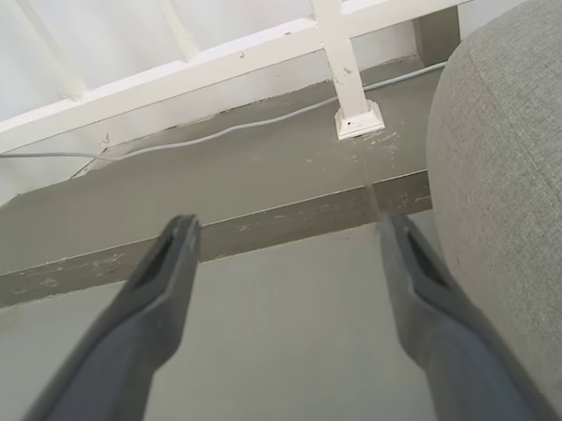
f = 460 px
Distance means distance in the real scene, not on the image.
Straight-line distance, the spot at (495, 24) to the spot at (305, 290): 40 cm.
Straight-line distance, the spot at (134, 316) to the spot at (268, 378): 49 cm.
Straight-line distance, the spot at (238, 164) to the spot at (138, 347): 68 cm.
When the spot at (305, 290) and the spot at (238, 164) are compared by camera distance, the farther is the spot at (238, 164).
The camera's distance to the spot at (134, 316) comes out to 8 cm.
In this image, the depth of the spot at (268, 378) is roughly 54 cm.
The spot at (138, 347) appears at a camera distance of 8 cm.
